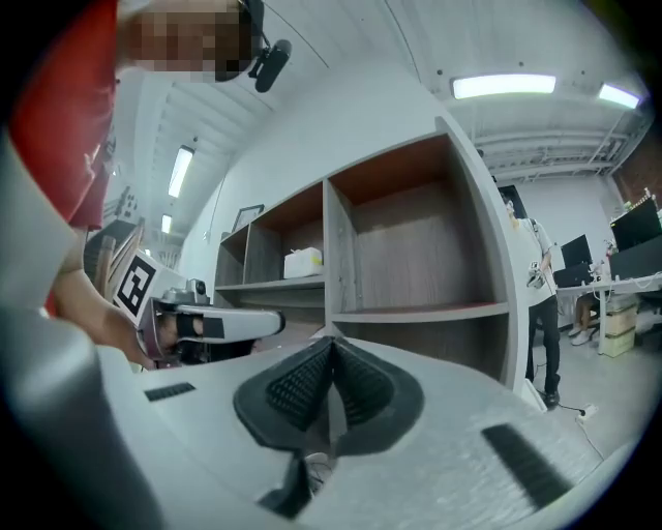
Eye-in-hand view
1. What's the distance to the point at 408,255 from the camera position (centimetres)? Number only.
31.9
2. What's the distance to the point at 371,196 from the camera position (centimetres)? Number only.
36.8
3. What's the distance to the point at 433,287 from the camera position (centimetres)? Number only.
27.9
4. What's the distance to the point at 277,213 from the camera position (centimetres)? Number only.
43.6
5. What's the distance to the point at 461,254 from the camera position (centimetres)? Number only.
25.6
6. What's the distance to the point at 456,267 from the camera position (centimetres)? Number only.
25.9
